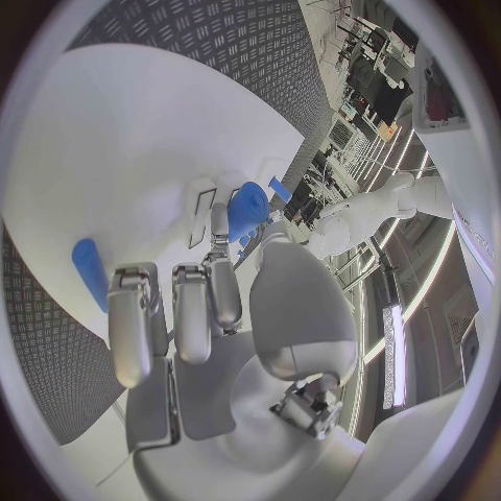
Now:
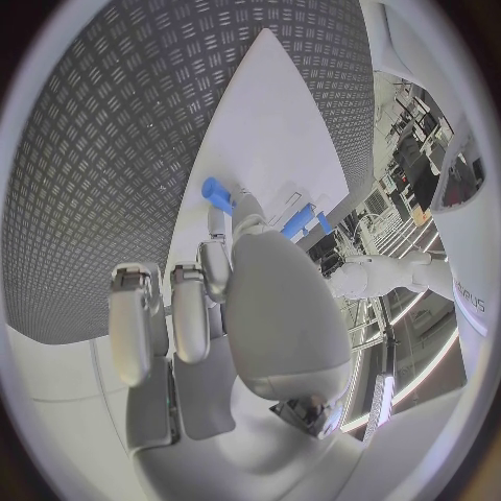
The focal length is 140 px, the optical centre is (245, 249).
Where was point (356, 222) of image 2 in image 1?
[324, 163]
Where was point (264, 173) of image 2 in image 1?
[132, 210]
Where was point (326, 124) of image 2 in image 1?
[201, 61]
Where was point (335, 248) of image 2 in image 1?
[310, 194]
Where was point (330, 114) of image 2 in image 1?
[200, 39]
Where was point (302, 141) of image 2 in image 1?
[162, 120]
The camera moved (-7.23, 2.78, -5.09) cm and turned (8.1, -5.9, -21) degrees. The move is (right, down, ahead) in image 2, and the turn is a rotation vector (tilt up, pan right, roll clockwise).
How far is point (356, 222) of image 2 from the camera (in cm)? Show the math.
Match in image 1: (324, 163)
Lens distortion: too large to triangulate
Depth ≈ 65.3 cm
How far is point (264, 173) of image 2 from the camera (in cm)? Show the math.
Match in image 1: (132, 210)
Lens distortion: too large to triangulate
Depth ≈ 13.1 cm
